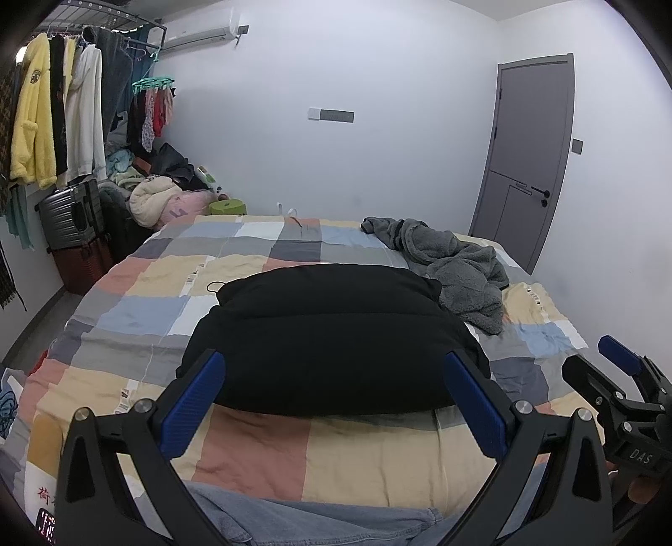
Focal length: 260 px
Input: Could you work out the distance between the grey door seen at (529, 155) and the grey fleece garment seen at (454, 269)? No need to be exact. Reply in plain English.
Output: A string stretched from the grey door seen at (529, 155) to the grey fleece garment seen at (454, 269) would measure 142 centimetres.
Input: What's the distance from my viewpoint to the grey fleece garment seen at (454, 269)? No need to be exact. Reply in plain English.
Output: The camera is separated from the grey fleece garment seen at (454, 269) by 74 centimetres.
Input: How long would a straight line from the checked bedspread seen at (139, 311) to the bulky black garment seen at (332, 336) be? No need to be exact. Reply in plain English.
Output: Taking depth into account, the checked bedspread seen at (139, 311) and the bulky black garment seen at (332, 336) are 56 centimetres apart.
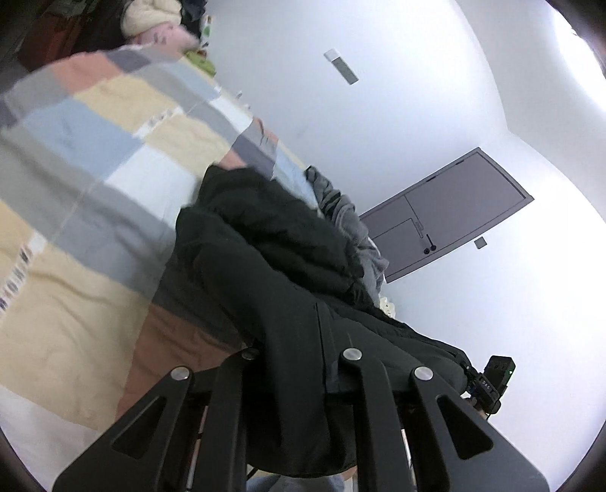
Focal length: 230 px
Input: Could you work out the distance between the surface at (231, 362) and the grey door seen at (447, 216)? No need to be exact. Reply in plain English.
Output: A string stretched from the surface at (231, 362) to the grey door seen at (447, 216) would measure 213 centimetres.
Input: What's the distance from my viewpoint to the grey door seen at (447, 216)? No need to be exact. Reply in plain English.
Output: The camera is separated from the grey door seen at (447, 216) by 172 centimetres.
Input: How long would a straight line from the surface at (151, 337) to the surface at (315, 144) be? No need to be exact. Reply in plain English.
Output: Taking depth into account, the surface at (151, 337) and the surface at (315, 144) are 198 centimetres apart.
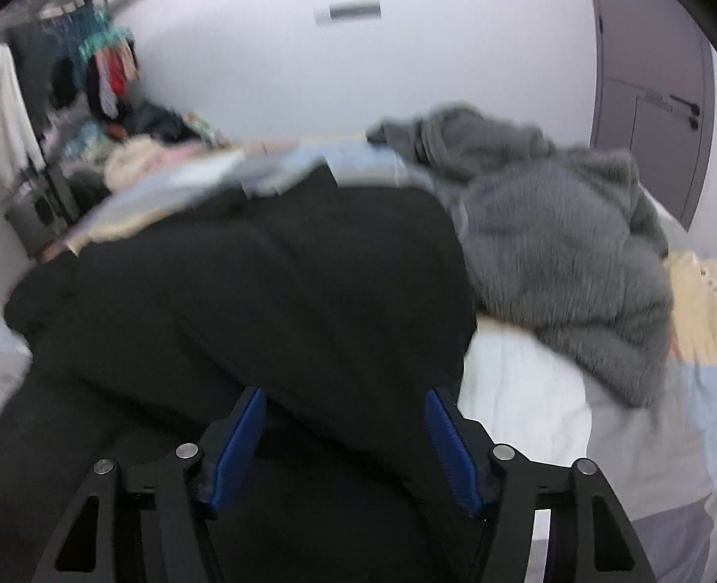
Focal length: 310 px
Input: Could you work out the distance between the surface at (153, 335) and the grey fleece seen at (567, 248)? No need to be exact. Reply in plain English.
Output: A string stretched from the surface at (153, 335) to the grey fleece seen at (567, 248) would measure 31 centimetres.
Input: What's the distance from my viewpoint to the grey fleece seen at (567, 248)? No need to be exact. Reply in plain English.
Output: The camera is separated from the grey fleece seen at (567, 248) by 21 centimetres.
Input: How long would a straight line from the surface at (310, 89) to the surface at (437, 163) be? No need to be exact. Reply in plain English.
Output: Taking depth into account, the surface at (310, 89) and the surface at (437, 163) are 138 centimetres apart.
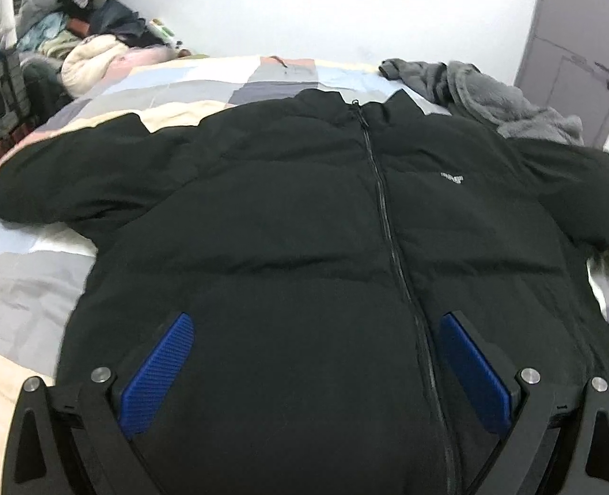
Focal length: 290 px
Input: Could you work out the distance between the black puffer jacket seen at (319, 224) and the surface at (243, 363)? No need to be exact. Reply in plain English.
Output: A string stretched from the black puffer jacket seen at (319, 224) to the surface at (243, 363) would measure 14 centimetres.
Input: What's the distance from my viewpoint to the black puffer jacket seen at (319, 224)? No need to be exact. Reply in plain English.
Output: The camera is separated from the black puffer jacket seen at (319, 224) by 26 centimetres.
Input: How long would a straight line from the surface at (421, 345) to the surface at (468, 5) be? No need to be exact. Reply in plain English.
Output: Taking depth into account, the surface at (421, 345) and the surface at (468, 5) are 196 centimetres apart.
